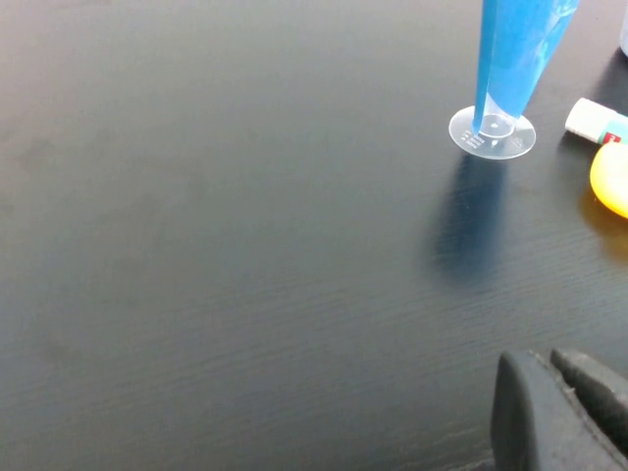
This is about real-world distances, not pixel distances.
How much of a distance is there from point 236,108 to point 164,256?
0.133 metres

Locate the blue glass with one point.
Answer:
[510, 59]

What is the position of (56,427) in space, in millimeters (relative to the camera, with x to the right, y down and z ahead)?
(-102, 73, 238)

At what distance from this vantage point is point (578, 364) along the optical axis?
0.341 feet

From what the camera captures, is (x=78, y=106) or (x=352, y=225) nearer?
(x=352, y=225)

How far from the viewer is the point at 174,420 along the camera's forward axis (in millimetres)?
240

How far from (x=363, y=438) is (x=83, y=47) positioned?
0.356 meters

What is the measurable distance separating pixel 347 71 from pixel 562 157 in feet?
0.515

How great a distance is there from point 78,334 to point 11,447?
2.12 inches

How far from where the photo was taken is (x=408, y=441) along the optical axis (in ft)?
0.770

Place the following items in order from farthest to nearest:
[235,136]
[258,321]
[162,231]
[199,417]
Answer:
[235,136], [162,231], [258,321], [199,417]

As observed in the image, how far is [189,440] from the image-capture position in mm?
234

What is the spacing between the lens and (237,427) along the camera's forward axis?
0.781 feet

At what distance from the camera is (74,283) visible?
28.8 centimetres

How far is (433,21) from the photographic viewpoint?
0.473 metres

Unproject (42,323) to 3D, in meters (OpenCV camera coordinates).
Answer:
(-0.123, 0.037, 0.272)

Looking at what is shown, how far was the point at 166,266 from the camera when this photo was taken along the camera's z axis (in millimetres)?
295

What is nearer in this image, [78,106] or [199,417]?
[199,417]
